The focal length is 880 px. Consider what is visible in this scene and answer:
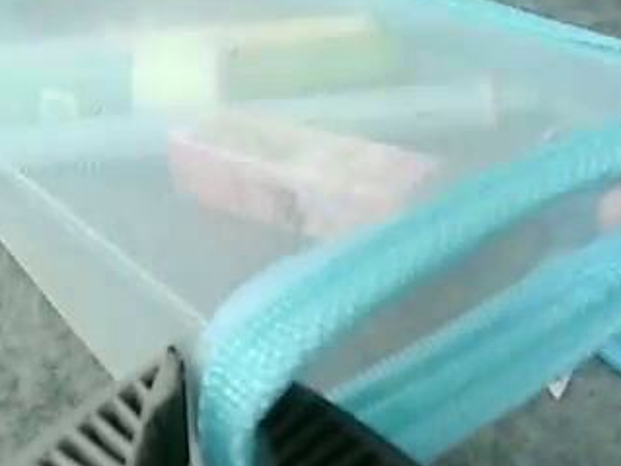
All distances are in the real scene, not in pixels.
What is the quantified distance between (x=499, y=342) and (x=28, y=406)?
0.341 ft

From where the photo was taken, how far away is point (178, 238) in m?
0.17

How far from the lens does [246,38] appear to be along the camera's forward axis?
0.22m

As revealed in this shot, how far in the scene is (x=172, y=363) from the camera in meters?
0.12

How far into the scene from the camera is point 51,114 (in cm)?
20.6

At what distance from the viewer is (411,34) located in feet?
0.71

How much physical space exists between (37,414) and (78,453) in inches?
3.70

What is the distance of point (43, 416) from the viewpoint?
18.8cm

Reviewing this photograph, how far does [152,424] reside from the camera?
0.11 meters

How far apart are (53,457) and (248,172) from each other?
9.5 centimetres

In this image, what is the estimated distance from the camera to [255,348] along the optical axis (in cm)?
10.9

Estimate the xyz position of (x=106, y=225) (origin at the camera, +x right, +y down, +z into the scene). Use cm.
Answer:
(-4.2, -0.2, 18.0)

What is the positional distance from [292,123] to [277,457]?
0.11 metres

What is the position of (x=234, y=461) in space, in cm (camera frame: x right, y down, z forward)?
(-0.9, 2.7, 10.5)

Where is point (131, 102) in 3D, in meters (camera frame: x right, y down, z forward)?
(-0.042, -0.031, 0.206)

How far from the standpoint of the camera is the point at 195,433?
11.6 cm

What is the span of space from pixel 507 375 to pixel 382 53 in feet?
0.30
